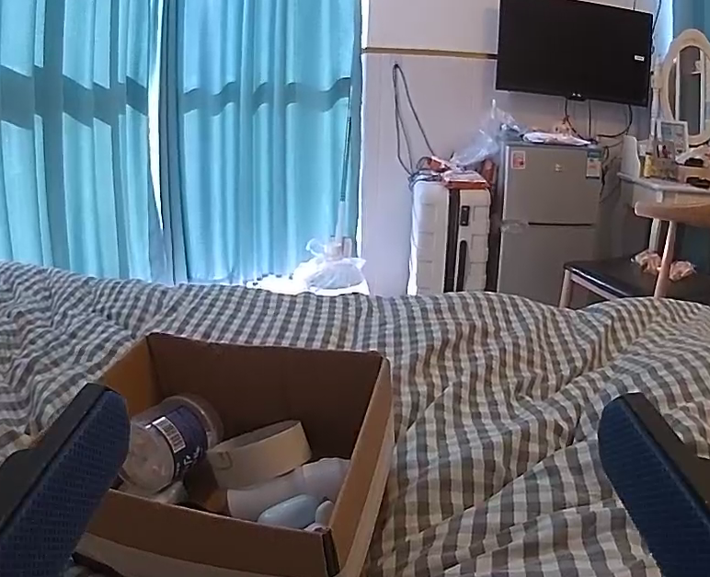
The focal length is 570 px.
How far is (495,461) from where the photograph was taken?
1.435 feet

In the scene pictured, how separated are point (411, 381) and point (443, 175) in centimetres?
164.1

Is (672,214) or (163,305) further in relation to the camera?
(672,214)

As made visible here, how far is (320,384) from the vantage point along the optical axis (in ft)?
1.494

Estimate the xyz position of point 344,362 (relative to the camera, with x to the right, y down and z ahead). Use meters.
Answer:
(-0.008, 0.058, 0.443)

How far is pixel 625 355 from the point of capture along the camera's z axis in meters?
0.620

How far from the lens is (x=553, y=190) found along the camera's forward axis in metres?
2.023

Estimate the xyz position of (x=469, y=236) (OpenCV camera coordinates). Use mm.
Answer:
(418, -188, 2040)

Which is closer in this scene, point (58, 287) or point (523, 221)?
point (58, 287)

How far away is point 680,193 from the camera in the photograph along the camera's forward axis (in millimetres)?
1854

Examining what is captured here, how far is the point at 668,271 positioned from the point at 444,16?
1435mm

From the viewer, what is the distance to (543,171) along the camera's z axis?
2.004 metres

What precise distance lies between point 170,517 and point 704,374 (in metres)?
0.473

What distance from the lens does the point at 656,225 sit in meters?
1.943

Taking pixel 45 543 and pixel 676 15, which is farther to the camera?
pixel 676 15

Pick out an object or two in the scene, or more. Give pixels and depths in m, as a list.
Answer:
- blue label [173, 435]: 0.411 m
- checked bedspread [512, 550]: 0.307 m
- open cardboard box [360, 440]: 0.344 m

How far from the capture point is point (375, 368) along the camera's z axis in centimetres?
43.7

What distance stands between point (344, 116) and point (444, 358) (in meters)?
1.987
